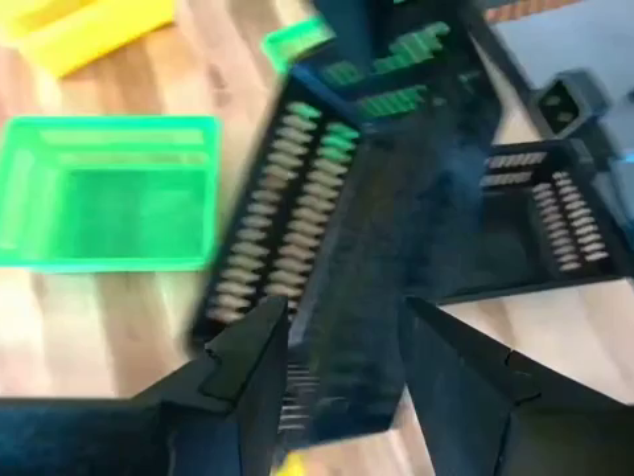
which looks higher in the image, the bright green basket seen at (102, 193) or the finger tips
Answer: the bright green basket seen at (102, 193)
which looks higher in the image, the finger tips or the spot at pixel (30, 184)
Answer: the spot at pixel (30, 184)
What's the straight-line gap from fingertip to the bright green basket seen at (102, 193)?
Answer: 0.311 meters
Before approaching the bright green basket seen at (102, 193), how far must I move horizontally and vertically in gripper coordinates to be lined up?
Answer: left: 0.185 meters, then down: 0.028 meters
